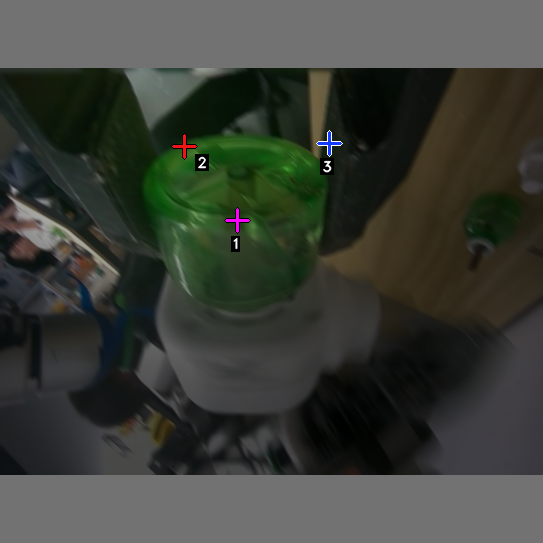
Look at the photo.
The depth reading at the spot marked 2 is 8.3 cm.
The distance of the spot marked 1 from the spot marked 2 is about 3.0 cm.
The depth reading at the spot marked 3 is 7.2 cm.
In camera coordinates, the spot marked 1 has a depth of 6.7 cm.
